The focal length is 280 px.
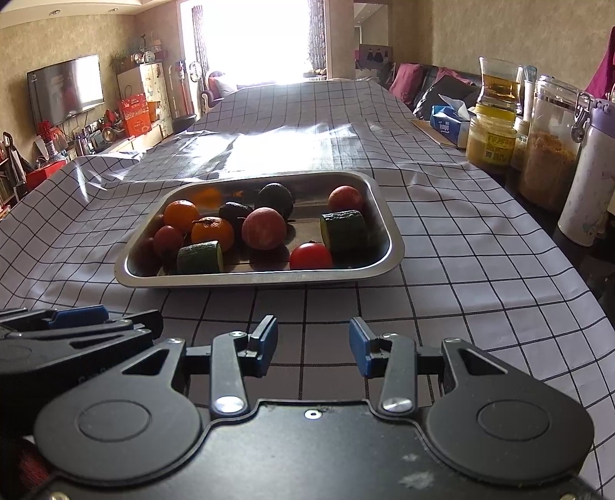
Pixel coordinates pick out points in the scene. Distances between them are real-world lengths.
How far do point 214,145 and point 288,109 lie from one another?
0.900 feet

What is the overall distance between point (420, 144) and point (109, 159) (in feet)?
2.127

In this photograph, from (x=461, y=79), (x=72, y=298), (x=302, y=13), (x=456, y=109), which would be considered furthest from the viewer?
(x=302, y=13)

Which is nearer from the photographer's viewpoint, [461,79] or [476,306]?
[476,306]

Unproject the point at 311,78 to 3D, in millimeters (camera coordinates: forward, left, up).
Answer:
(3653, 57, 2539)

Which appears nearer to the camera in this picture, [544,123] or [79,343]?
[79,343]

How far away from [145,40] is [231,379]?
499.6 centimetres

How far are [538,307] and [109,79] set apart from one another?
14.849ft

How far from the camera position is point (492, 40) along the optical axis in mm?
1467

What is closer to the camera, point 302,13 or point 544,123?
point 544,123

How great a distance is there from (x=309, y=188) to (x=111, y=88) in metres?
4.255

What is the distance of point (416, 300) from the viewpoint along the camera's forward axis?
21.3 centimetres

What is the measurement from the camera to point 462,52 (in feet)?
6.579

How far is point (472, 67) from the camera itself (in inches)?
75.12

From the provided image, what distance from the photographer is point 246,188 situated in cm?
32.5

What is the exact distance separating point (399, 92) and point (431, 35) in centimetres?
95.2

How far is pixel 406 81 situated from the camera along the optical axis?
2.803m

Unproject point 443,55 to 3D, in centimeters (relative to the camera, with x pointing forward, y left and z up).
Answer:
(241.0, -143.3, 219.6)

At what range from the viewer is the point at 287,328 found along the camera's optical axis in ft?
0.656

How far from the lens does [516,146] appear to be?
14.68 inches

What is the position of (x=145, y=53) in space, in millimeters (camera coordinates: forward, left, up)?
(2833, 2439, 2863)

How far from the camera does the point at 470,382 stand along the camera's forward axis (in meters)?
0.058

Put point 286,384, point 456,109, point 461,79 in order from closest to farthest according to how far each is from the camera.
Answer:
1. point 286,384
2. point 456,109
3. point 461,79
